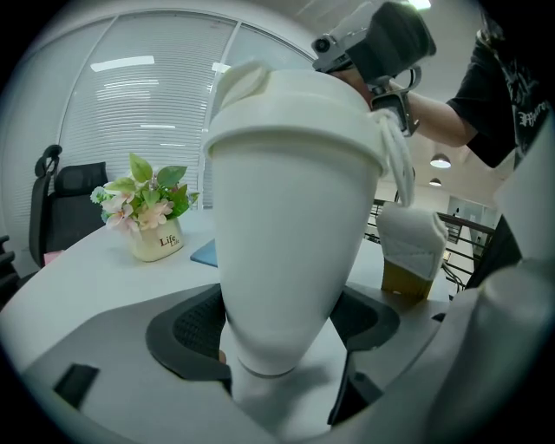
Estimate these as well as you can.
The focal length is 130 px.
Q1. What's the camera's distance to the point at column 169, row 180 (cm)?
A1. 20.5 cm

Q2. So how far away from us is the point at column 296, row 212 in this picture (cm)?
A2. 3.5 cm

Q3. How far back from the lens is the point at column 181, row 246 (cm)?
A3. 28.5 cm

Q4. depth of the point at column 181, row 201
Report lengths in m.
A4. 0.251 m

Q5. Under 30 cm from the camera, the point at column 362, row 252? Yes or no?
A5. No

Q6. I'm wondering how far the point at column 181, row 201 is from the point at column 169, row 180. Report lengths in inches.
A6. 2.3 in

